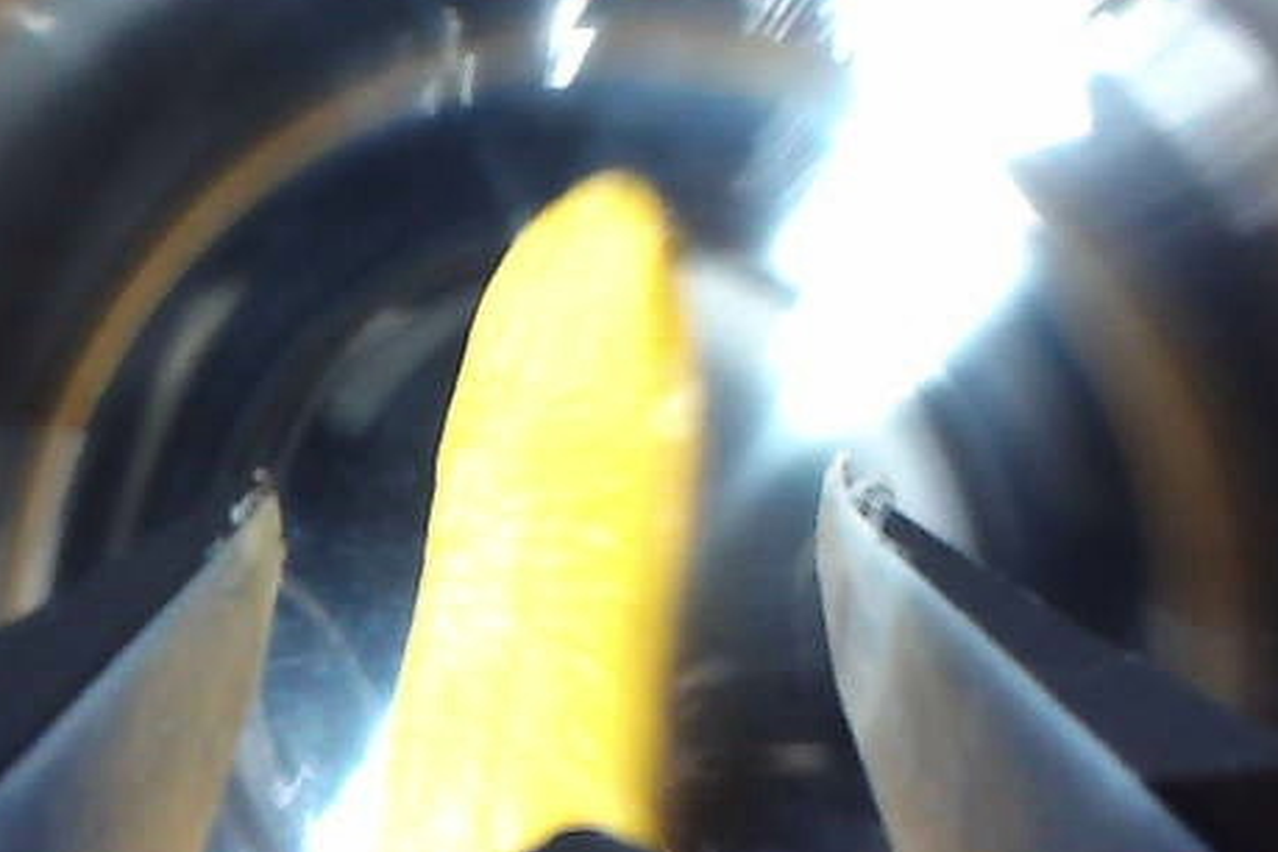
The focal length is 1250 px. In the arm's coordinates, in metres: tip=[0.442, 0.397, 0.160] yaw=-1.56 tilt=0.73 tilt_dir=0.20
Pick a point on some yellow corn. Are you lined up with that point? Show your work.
Yellow corn: at (561, 522)
Where the gripper would land, going straight down: (628, 607)
Offset right in the image ≈ -0.009 m
Offset up in the image ≈ 0.011 m
Image right, in the arm's axes = (cos(yaw), sin(yaw)) = (cos(-1.56), sin(-1.56)) = (0.011, -1.000)
Image up, in the arm's axes = (-sin(yaw), cos(yaw)) = (1.000, 0.011)
Move = offset right × image right + offset up × image up = -0.009 × (0.011, -1.000) + 0.011 × (1.000, 0.011) = (0.011, 0.009) m
Target = tip + move = (0.442, 0.397) + (0.011, 0.009) = (0.453, 0.406) m
Distance to move = √(0.011² + 0.009²) = 0.014 m
Lined up (within 0.02 m)? 0.014 < 0.02, so yes
